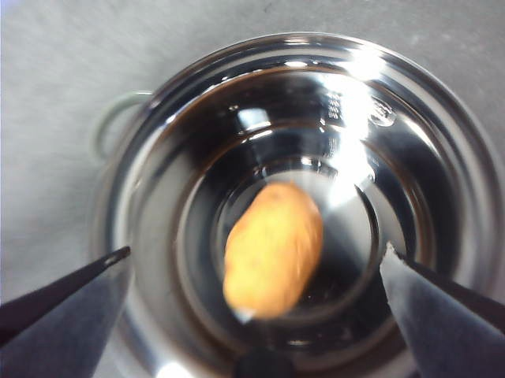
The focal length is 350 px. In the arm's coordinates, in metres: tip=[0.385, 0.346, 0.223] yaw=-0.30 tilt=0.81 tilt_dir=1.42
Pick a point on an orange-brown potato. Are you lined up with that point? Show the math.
Orange-brown potato: pixel (272, 248)
Spot straight below the gripper: (280, 293)
Error right in the picture ≈ -0.003 m
Error up in the picture ≈ 0.027 m
Picture right, in the arm's axes = (cos(yaw), sin(yaw)) = (cos(-0.30), sin(-0.30)) = (0.955, -0.296)
Picture up, in the arm's axes = (-sin(yaw), cos(yaw)) = (0.296, 0.955)
Move = error right × picture right + error up × picture up = -0.003 × (0.955, -0.296) + 0.027 × (0.296, 0.955) = (0.005, 0.027) m
Target = tip + move = (0.385, 0.346) + (0.005, 0.027) = (0.390, 0.373) m
Length of the move = √(0.005² + 0.027²) = 0.027 m
Lined up (within 0.02 m)? 0.027 ≥ 0.02, so no
